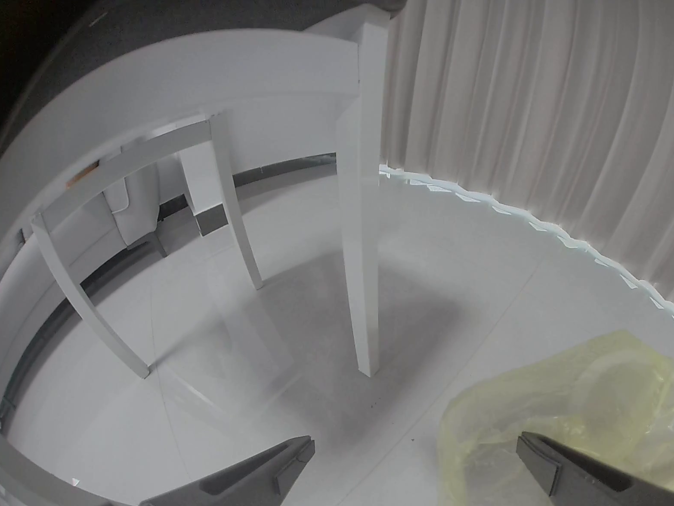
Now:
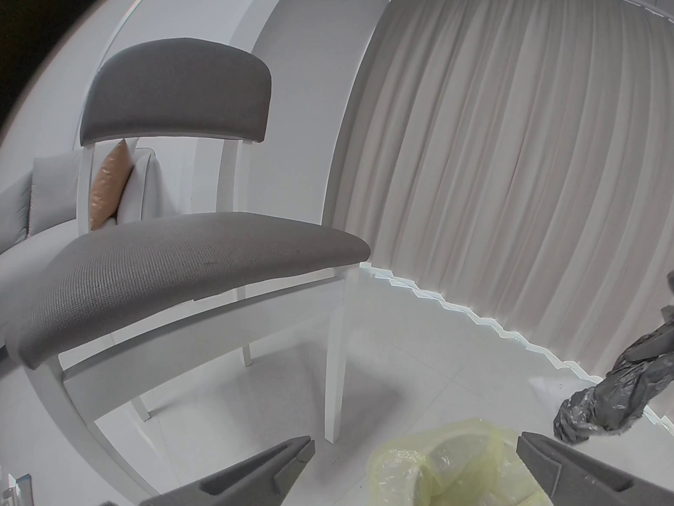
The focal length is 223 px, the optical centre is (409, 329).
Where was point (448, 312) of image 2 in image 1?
[502, 215]
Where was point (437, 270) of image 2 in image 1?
[485, 169]
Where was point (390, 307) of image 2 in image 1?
[433, 210]
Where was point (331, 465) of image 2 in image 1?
[370, 409]
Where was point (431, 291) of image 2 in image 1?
[480, 193]
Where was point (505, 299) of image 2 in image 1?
[570, 204]
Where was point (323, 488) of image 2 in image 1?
[359, 444]
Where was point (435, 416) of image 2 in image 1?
[507, 335]
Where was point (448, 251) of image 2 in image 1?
[497, 144]
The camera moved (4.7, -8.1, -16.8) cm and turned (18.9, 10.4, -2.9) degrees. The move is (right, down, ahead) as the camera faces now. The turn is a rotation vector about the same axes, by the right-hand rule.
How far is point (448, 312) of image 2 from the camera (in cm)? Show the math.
Same point in image 1: (502, 215)
Lens distortion: too large to triangulate
Depth by eye ≈ 139.7 cm
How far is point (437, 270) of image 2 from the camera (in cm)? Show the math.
Same point in image 1: (485, 169)
Lens distortion: too large to triangulate
Depth by eye ≈ 147.9 cm
